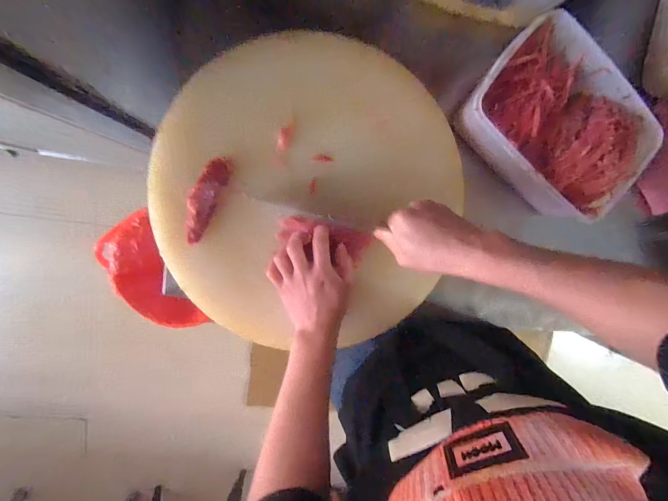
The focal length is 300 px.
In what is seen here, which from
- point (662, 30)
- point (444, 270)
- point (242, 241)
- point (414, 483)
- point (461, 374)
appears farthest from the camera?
point (662, 30)

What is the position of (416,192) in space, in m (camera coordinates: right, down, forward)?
(0.116, -0.081, 0.425)

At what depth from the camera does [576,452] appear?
0.657 ft

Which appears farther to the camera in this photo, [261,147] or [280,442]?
[261,147]

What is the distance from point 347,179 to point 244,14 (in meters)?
0.314

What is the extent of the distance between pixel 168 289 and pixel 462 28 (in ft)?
1.886

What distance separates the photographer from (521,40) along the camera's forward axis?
0.381 m

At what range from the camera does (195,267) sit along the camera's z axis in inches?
15.94

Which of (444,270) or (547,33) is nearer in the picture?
(444,270)

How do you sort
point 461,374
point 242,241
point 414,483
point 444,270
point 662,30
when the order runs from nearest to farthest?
point 414,483 → point 444,270 → point 461,374 → point 242,241 → point 662,30

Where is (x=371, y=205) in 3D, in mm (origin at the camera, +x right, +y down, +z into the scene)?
(53, -63, 425)

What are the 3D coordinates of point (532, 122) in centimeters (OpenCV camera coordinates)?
(27.1, -17.4, 41.4)

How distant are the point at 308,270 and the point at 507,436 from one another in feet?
0.835

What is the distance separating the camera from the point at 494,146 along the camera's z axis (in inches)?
16.22

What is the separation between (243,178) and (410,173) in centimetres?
22.8

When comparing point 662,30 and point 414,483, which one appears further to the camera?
point 662,30

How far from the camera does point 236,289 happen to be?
427 millimetres

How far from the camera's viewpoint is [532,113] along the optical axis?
0.412 meters

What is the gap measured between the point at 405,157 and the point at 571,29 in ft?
0.880

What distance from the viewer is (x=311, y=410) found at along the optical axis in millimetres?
351

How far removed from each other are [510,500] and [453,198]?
1.106ft

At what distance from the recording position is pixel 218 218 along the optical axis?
0.402m

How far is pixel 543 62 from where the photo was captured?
0.413 m
